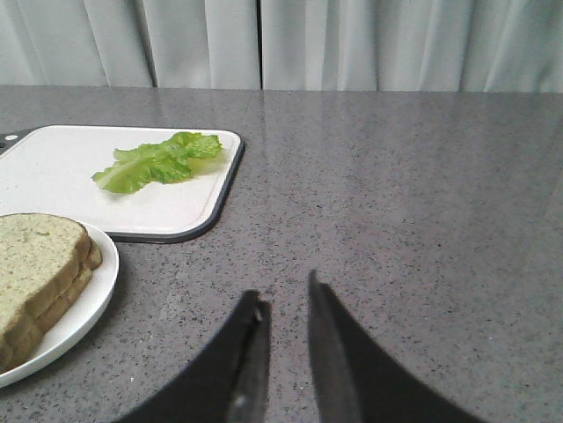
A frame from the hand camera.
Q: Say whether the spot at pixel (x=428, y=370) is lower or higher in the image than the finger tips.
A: lower
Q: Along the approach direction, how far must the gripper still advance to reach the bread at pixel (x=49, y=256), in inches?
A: 8.2 inches
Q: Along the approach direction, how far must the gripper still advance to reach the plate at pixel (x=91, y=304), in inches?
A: 7.8 inches
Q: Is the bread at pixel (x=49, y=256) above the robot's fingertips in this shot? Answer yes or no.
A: yes
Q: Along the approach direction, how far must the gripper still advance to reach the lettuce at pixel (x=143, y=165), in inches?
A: 15.3 inches
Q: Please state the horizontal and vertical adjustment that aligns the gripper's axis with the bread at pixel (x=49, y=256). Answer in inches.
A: left by 7.3 inches and down by 3.5 inches
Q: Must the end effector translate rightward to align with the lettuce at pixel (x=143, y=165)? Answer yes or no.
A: no
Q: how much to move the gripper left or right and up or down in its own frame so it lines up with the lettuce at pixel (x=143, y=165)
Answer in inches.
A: left by 6.4 inches and down by 2.6 inches
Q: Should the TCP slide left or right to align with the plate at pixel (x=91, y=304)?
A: left
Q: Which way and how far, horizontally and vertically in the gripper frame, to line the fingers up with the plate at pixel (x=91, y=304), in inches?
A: left by 6.1 inches and down by 5.0 inches
